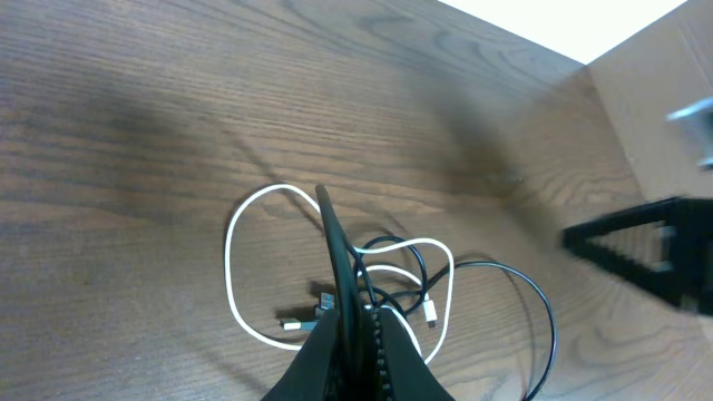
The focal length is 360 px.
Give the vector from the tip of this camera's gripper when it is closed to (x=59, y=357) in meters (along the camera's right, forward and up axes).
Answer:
(-0.164, 0.102, -0.052)

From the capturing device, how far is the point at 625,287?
0.59 m

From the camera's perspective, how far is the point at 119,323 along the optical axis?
216mm

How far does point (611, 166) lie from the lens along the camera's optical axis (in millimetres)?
736

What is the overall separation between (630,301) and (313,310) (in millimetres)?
568

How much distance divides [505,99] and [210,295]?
20.73 inches

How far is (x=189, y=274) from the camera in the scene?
0.809ft

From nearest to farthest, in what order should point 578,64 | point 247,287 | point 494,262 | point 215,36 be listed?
point 247,287, point 215,36, point 494,262, point 578,64

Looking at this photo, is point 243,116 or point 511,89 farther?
point 511,89

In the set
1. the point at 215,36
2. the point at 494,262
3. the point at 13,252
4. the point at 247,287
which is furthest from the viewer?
the point at 494,262

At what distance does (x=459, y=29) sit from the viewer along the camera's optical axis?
1.892 ft

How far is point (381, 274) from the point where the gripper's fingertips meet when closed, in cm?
24.3

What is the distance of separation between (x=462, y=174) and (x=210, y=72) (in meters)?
0.30

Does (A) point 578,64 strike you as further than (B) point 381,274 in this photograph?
Yes

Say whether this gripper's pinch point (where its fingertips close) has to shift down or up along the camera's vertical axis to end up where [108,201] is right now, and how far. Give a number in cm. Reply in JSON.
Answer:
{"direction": "up", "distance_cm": 3.4}

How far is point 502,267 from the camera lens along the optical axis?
0.43 meters

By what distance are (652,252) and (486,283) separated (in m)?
0.20

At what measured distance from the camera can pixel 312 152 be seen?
0.34 metres

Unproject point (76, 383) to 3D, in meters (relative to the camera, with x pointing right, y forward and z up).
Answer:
(-0.156, 0.197, -0.101)

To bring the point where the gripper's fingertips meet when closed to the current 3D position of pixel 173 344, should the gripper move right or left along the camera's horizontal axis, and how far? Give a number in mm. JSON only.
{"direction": "left", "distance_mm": 117}

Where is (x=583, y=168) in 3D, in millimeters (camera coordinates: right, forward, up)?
(410, 658, 59)

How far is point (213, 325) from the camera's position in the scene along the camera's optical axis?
24.4cm

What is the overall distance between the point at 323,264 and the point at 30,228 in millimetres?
192

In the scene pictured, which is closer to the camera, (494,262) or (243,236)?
(243,236)

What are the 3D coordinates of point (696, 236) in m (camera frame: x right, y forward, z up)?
(0.189, 0.201, -0.020)

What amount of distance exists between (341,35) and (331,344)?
0.41 m

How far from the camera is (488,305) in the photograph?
0.40m
